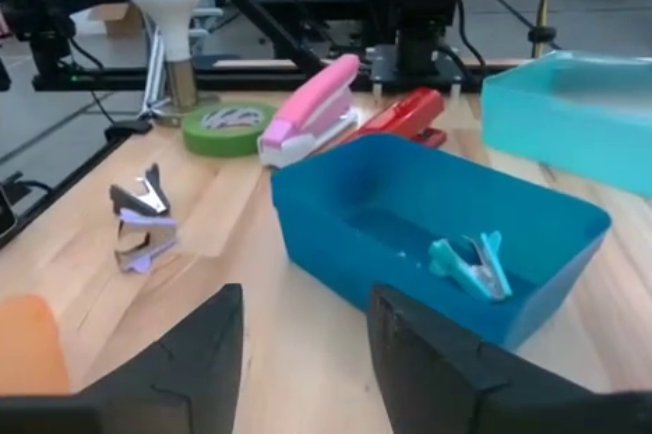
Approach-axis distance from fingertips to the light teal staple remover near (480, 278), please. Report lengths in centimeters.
~15.0 centimeters
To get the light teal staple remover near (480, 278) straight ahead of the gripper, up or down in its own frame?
down
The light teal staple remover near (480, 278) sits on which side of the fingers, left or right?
right
